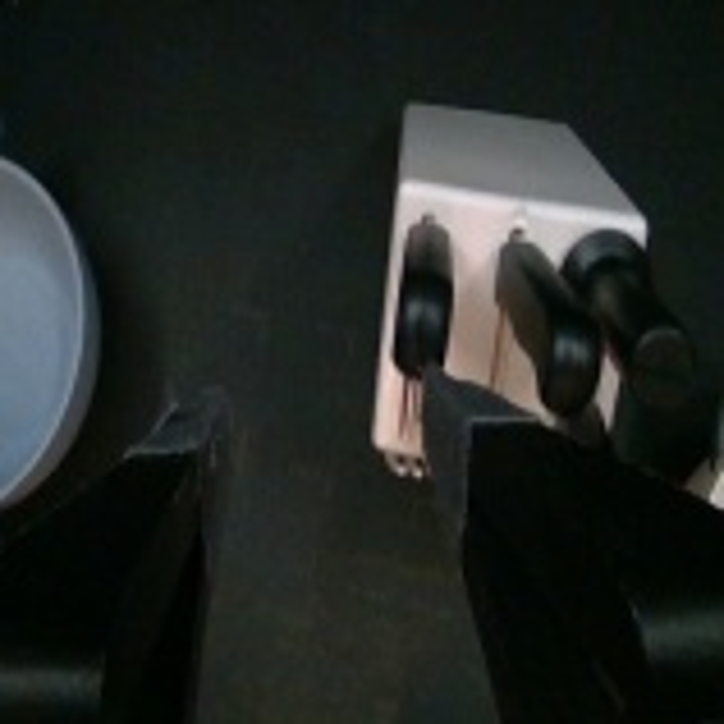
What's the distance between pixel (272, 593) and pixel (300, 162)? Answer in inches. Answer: 6.0 in
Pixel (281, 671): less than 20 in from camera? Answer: Yes
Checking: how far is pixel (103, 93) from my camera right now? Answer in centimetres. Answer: 35.7 cm
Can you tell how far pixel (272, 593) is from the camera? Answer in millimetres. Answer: 318 mm
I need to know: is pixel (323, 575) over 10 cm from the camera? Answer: Yes
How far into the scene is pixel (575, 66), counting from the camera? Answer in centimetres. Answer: 34.7 cm
